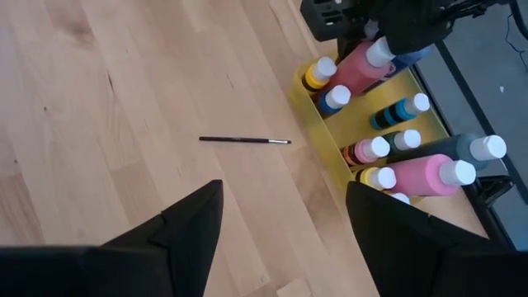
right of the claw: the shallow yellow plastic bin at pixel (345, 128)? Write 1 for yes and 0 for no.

1

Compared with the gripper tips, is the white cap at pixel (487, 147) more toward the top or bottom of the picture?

Top.

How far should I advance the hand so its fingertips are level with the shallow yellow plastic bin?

Roughly 34.1 cm.

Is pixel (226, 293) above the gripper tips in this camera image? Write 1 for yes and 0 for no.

0.

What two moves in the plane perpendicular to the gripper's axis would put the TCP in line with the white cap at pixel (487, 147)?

Right by 25.0 cm, down by 5.3 cm.

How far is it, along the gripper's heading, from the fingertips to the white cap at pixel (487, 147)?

Roughly 19.3 cm.

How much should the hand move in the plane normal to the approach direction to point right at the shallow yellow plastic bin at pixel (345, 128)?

Right by 12.9 cm, down by 7.5 cm.

